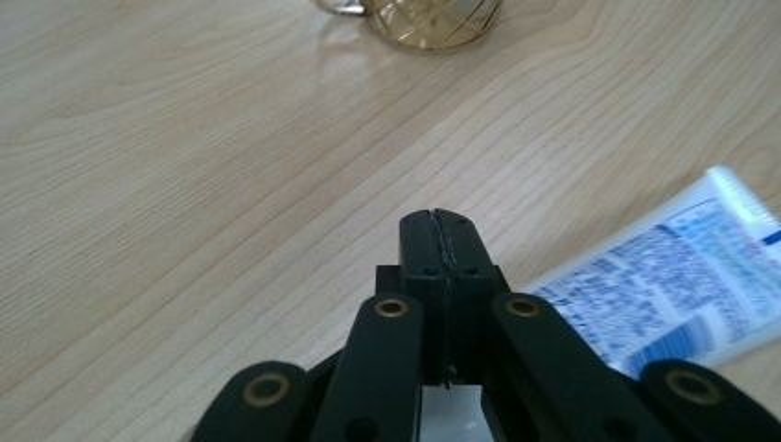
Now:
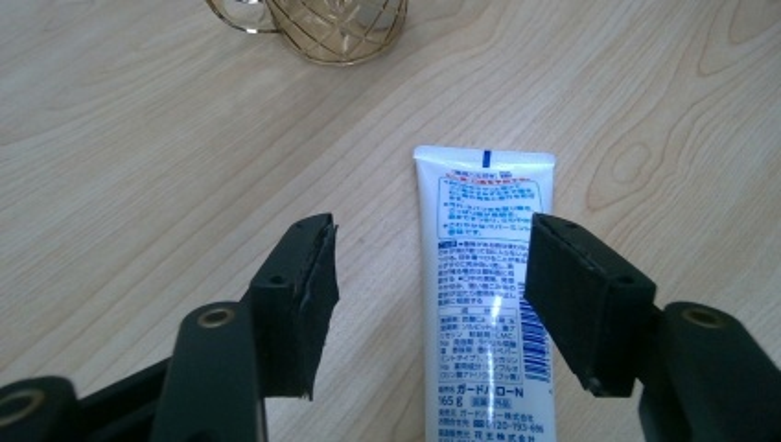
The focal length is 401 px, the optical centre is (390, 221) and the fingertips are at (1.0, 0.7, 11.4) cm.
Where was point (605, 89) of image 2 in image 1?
[719, 90]
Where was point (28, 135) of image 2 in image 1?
[96, 108]
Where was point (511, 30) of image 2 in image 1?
[610, 28]
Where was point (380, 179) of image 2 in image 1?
[480, 171]
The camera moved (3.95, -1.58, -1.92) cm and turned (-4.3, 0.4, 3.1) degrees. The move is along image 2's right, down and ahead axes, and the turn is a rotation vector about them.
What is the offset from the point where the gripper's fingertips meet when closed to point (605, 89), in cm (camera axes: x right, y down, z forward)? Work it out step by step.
In image 1: (719, 90)
Lens distortion: small
Corrected for the turn = (719, 90) rotated by (4.3, -0.4, -3.1) degrees = (715, 38)
Parallax in x = 715 − 605 = 110 px
Pixels from centre = 715 − 390 = 325 px
Depth = (focal length × move right − pixels from centre × move ahead) ÷ parallax = (401 × 3.95 − 325 × (-1.92)) ÷ 110 = (1583.95 − (-624)) ÷ 110 = 2207.95 ÷ 110 = 20.1 cm
Right of the camera = (x − centre x) × depth ÷ focal length = (605 − 390) × 20.1 ÷ 401 = 10.8 cm
Down from the camera = (y − centre y) × depth ÷ focal length = (89 − 221) × 20.1 ÷ 401 = -6.6 cm
From the fingertips = (right, down, depth) − fingertips = (10.8, -6.6, 20.1) − (1.0, 0.7, 11.4) = (9.8, -7.3, 8.7) cm
Between the fingers? no
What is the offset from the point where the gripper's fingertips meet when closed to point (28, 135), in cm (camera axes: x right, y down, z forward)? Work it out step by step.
In image 1: (96, 108)
Lens distortion: small
Corrected for the turn = (96, 108) rotated by (4.3, -0.4, -3.1) degrees = (78, 91)
Parallax in x = 78 − 28 = 50 px
Pixels from centre = 78 − 390 = -312 px
Depth = (focal length × move right − pixels from centre × move ahead) ÷ parallax = (401 × 3.95 − (-312) × (-1.92)) ÷ 50 = (1583.95 − 599.04) ÷ 50 = 984.91 ÷ 50 = 19.7 cm
Right of the camera ≈ -18.0 cm
Down from the camera ≈ -4.3 cm
From the fingertips = (right, down, depth) − fingertips = (-18.0, -4.3, 19.7) − (1.0, 0.7, 11.4) = (-19.0, -5.0, 8.3) cm
Between the fingers? no
